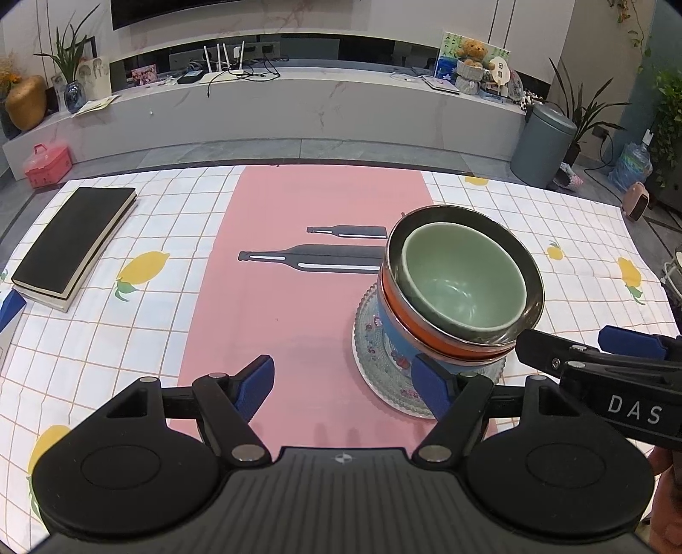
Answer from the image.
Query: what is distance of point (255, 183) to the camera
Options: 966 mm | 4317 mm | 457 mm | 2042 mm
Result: 457 mm
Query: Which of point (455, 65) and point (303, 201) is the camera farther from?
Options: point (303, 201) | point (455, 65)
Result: point (455, 65)
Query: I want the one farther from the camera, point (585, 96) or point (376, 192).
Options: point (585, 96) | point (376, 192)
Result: point (585, 96)
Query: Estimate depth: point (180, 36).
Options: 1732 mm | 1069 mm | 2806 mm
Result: 1069 mm
